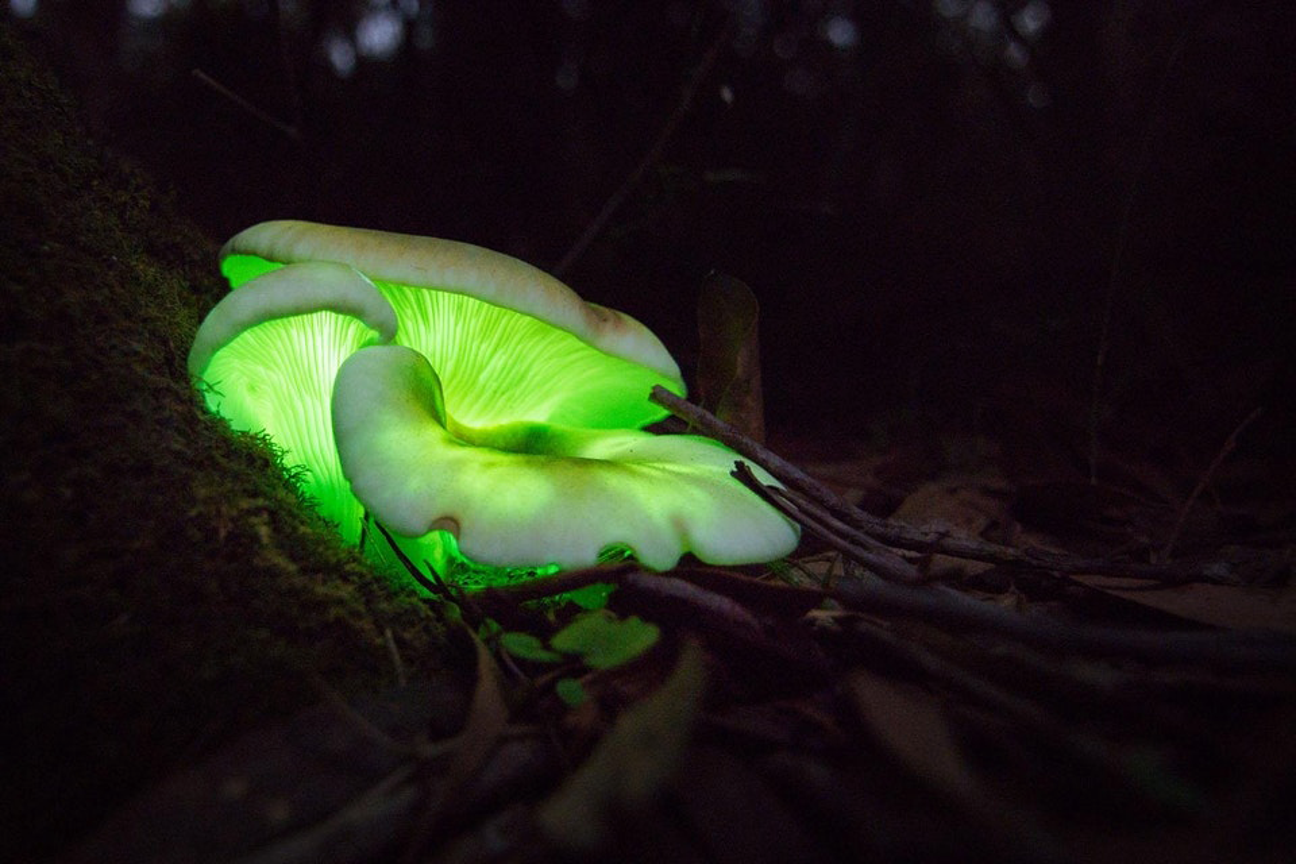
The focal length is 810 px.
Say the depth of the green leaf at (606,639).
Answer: 22.4 cm
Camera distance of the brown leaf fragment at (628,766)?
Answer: 17.6 cm
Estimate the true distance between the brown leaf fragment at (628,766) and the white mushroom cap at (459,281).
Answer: 16.6 cm
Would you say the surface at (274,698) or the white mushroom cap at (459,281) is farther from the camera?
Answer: the white mushroom cap at (459,281)
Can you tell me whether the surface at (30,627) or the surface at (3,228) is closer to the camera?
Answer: the surface at (30,627)
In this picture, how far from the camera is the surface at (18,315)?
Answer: 23.3 cm
